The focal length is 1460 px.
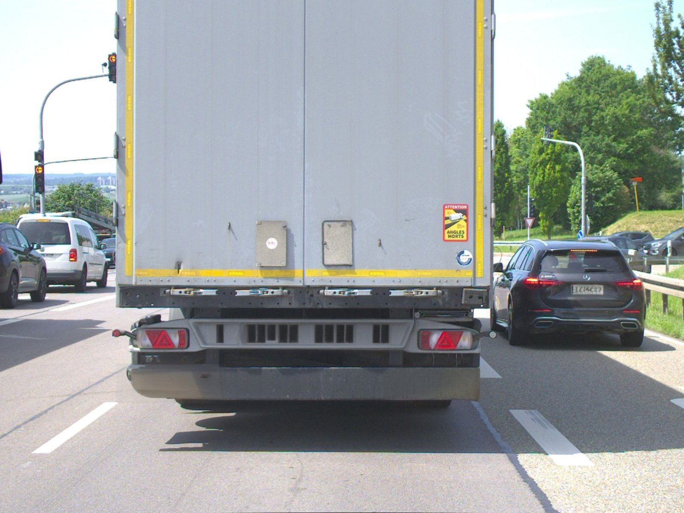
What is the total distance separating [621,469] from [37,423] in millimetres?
4699

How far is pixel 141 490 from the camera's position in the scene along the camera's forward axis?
345 inches

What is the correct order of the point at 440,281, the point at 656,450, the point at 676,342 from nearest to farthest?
the point at 440,281 < the point at 656,450 < the point at 676,342

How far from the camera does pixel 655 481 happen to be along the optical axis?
30.1 feet

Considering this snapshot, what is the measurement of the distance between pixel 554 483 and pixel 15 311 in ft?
62.2

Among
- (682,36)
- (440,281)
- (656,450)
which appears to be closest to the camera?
(440,281)

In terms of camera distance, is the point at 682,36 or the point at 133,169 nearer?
the point at 133,169

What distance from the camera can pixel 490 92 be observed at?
963cm

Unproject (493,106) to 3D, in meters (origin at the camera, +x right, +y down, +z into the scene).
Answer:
(0.99, -0.98, 9.64)

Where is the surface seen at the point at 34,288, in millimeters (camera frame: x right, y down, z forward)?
(-6088, 633, 29016)

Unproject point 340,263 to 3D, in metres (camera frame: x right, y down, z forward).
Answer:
(-0.01, 0.05, 9.86)

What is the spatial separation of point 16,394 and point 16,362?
3.36 metres

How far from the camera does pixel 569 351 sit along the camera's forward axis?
1931cm

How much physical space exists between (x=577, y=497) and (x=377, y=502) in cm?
118

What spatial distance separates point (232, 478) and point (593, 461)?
249 centimetres

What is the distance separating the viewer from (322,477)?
30.2ft

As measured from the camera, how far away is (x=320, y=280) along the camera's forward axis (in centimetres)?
967

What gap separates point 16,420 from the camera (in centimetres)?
1165

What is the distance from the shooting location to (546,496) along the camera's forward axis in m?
8.70

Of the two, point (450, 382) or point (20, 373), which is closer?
point (450, 382)

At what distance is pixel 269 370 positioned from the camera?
35.2ft

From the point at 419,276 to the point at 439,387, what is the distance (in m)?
0.75

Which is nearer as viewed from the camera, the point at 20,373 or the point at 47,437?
the point at 47,437
